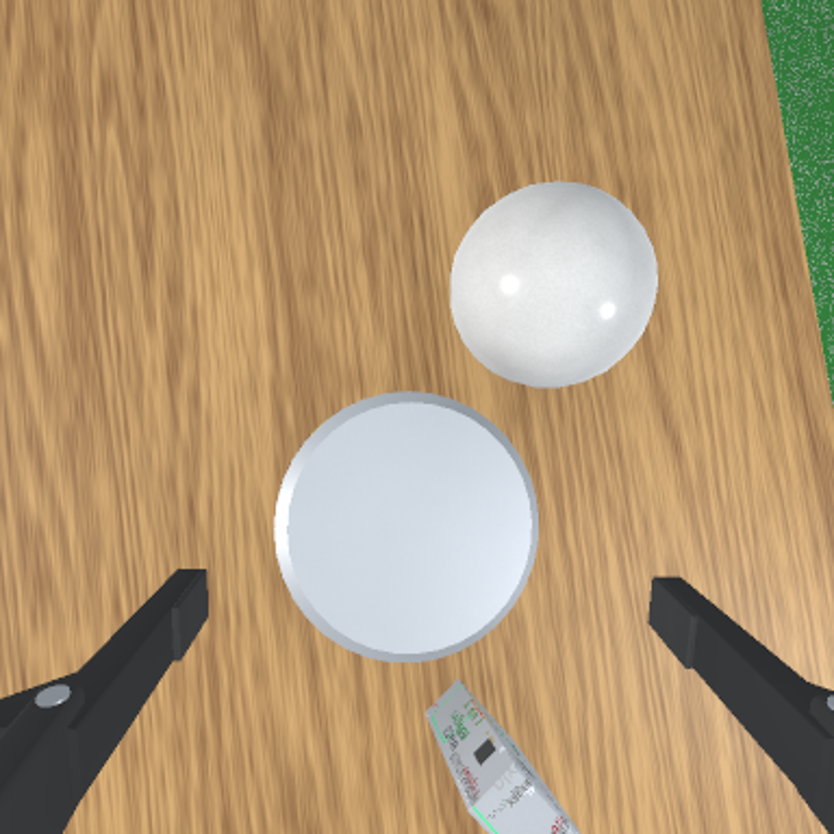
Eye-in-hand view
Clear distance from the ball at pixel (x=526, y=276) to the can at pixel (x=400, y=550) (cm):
1.5 cm
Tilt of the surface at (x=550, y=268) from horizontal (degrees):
23°
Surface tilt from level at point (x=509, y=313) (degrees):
52°
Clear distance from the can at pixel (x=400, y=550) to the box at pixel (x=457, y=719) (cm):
2.1 cm
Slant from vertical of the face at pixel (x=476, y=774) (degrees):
0°
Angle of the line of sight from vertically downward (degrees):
11°
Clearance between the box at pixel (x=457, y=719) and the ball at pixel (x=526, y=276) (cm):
10.6 cm
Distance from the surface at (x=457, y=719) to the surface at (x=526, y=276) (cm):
14.2 cm
